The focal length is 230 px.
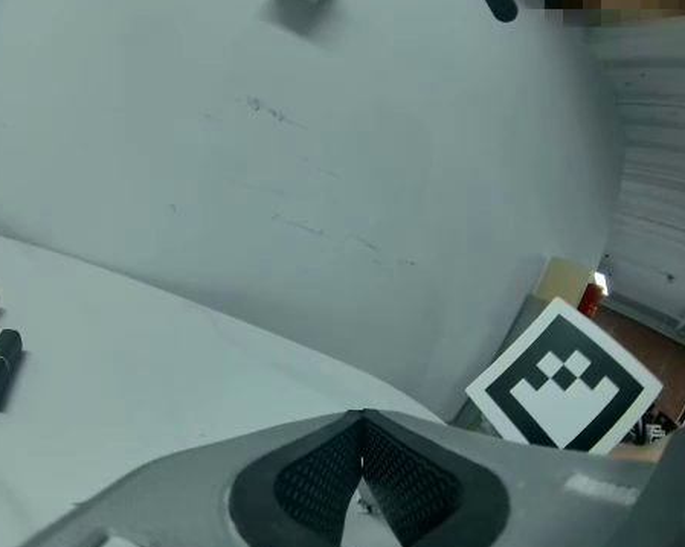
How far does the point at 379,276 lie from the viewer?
1.562 feet

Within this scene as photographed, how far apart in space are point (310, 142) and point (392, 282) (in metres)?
0.317

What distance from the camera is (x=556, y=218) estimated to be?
2.205 feet

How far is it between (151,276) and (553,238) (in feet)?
3.951

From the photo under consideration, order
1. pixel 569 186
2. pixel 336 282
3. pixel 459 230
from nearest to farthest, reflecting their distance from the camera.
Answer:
pixel 336 282 < pixel 459 230 < pixel 569 186

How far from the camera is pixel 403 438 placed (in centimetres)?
6.9

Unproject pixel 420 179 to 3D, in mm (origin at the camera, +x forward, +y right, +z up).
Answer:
(445, 156, 198)

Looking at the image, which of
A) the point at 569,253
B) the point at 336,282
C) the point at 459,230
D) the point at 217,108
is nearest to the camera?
the point at 217,108

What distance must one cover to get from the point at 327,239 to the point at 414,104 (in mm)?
322

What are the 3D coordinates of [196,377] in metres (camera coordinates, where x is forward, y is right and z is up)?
(0.205, -0.153, -0.103)

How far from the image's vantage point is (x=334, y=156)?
382 millimetres

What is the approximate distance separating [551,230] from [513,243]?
28.3 centimetres

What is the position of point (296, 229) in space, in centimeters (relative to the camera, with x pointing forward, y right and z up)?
(39.6, -7.9, 7.7)

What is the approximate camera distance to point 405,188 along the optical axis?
0.440 m

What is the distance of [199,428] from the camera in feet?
0.501

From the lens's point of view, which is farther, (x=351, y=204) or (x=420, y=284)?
(x=420, y=284)

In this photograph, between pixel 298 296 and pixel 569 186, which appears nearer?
pixel 298 296

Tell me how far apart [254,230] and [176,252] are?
133 millimetres

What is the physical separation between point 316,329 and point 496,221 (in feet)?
1.813

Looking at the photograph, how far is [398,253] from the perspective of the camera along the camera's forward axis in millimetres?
477

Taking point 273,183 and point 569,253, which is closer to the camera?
point 273,183

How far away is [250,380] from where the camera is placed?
9.27 inches

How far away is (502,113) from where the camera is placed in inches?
18.20
